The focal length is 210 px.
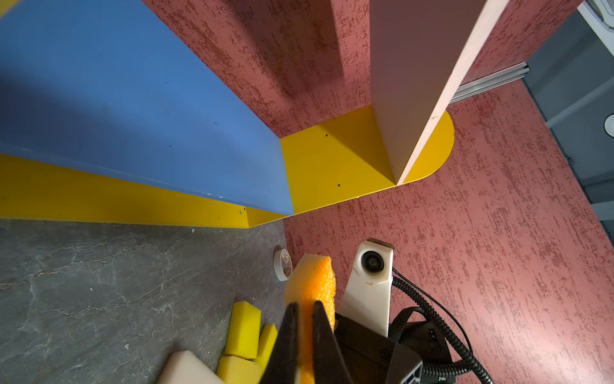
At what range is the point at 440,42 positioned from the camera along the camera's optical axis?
0.497 ft

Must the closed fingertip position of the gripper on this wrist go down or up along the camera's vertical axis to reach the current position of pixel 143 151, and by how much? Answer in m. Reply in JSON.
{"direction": "up", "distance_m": 0.084}

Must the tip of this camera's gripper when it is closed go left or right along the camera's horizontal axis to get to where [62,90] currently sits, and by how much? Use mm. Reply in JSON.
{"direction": "left", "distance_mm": 167}

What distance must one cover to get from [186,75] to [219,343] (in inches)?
16.66

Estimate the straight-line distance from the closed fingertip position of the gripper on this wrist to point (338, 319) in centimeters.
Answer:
13.7

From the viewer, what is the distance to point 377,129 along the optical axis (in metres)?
0.507

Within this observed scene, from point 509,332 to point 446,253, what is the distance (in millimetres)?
252

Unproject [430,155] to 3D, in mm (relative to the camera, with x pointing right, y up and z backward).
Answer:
(276, 73, -473)

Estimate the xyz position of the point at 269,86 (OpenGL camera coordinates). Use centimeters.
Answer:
(-8.9, 24.6, -54.6)

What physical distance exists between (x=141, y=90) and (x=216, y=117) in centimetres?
11.5

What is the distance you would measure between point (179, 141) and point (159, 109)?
3.4cm

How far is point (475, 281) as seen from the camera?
0.682 meters

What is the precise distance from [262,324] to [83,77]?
0.552 m

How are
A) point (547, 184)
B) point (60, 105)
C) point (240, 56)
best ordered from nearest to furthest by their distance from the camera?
point (60, 105) → point (240, 56) → point (547, 184)

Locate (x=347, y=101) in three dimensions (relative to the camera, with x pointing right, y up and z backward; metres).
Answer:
(0.135, 0.261, -0.680)

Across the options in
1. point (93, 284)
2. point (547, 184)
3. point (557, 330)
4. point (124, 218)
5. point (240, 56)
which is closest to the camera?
point (93, 284)

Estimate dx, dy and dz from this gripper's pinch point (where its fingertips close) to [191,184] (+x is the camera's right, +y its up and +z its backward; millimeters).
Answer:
(-126, 58, -148)

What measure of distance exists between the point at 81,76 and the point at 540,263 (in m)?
1.039

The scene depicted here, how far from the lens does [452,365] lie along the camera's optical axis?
0.719 feet

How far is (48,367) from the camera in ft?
0.672

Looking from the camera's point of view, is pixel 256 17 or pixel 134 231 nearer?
pixel 134 231

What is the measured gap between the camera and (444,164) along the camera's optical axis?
762mm

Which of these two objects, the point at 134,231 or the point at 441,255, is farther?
the point at 441,255

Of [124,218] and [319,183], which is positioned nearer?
[124,218]

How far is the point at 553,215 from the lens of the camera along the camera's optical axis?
0.656 meters

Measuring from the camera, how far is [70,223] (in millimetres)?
246

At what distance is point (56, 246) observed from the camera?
231mm
